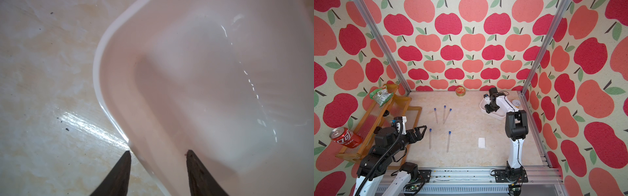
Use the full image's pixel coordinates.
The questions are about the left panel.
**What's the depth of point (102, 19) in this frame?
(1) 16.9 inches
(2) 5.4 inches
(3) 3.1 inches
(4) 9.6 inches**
2

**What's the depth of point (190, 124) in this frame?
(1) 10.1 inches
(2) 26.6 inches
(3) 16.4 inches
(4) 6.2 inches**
4

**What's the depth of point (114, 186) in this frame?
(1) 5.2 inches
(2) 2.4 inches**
2

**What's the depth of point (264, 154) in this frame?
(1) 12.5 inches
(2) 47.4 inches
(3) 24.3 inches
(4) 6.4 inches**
4

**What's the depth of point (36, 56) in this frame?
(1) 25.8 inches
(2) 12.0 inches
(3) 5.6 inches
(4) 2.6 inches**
3

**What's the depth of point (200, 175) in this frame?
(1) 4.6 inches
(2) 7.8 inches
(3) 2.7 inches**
3

